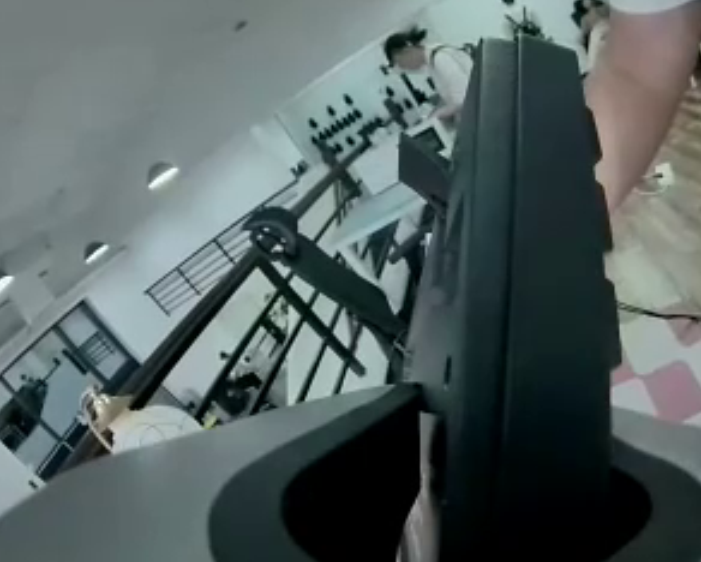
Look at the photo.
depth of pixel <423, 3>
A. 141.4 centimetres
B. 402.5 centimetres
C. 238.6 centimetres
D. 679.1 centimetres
B.
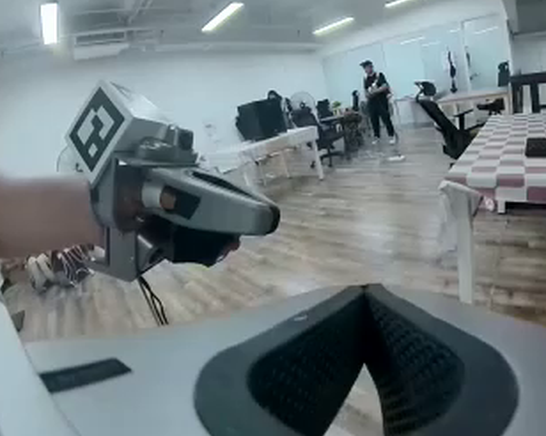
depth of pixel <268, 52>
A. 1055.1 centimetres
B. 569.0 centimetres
B.
